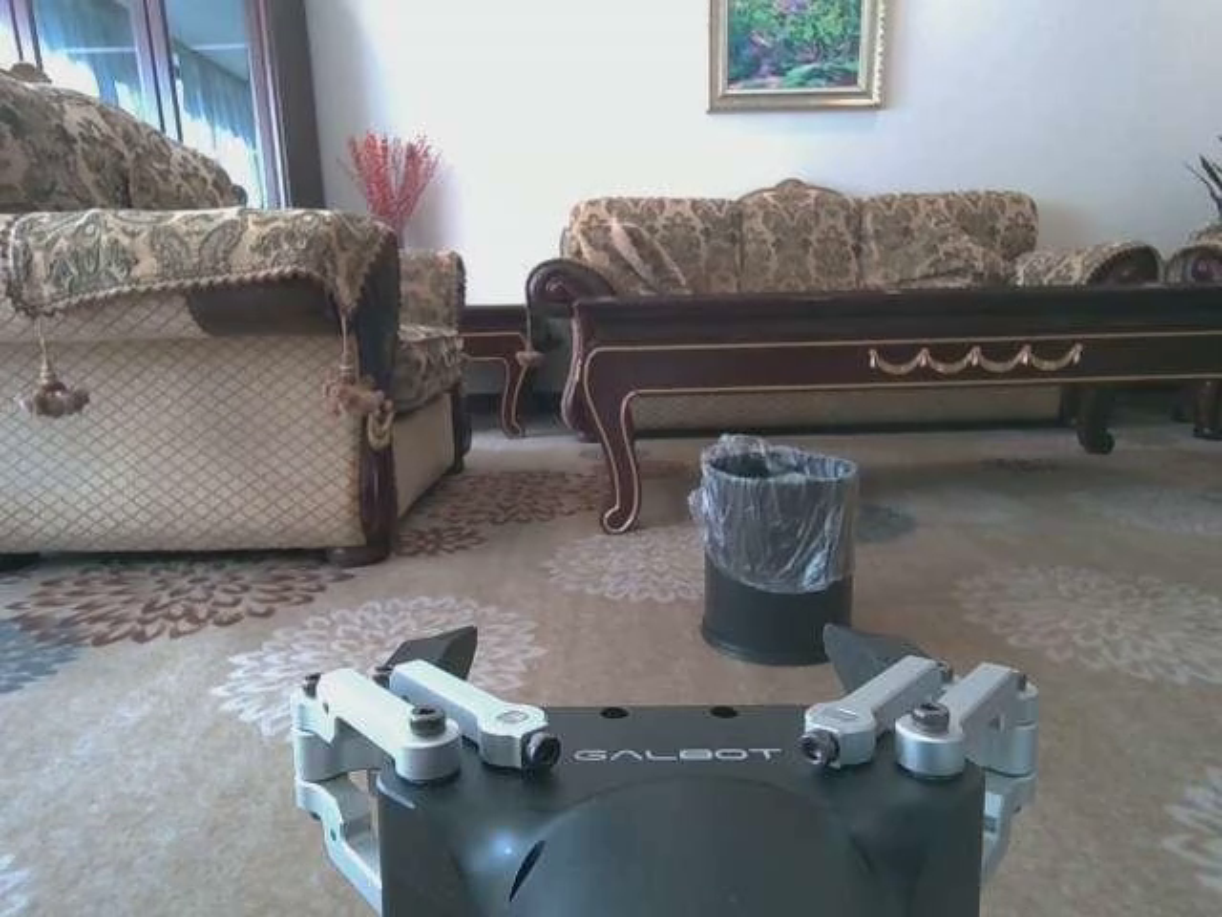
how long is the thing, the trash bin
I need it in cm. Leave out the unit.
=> 33.1
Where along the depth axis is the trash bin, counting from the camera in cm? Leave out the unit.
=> 98.5
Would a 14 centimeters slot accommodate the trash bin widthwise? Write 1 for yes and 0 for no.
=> 0
